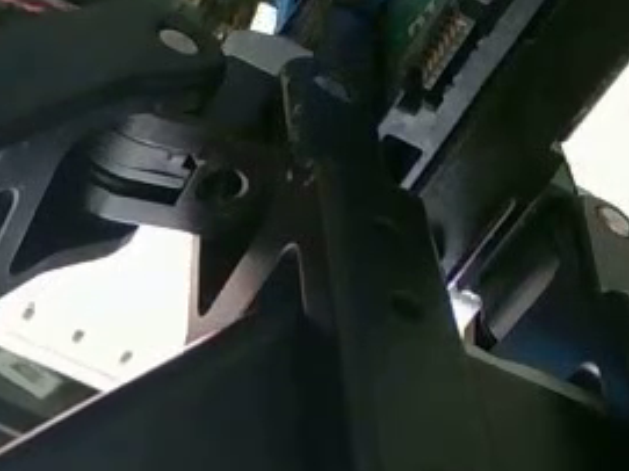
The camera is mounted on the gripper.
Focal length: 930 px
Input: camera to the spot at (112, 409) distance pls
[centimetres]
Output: 7.1 cm
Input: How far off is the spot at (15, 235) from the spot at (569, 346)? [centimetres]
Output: 6.4 cm
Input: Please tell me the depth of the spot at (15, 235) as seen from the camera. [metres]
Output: 0.096 m
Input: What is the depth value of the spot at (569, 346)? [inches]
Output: 4.3 in
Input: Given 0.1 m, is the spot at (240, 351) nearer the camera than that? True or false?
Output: true
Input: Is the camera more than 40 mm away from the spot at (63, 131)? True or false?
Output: true
